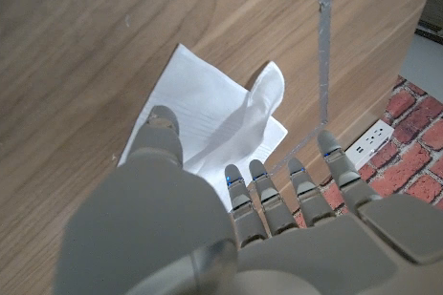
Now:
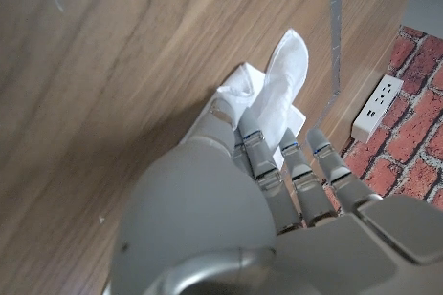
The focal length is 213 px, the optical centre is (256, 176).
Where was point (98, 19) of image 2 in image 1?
out of view
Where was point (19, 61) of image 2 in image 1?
out of view
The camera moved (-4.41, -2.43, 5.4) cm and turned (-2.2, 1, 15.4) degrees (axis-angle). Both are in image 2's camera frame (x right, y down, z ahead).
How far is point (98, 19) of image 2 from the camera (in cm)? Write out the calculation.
Same point in image 1: out of view, so can't triangulate
Depth ≈ 6.7 cm
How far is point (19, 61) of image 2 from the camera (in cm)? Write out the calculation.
Same point in image 1: out of view, so can't triangulate
Depth ≈ 6.0 cm
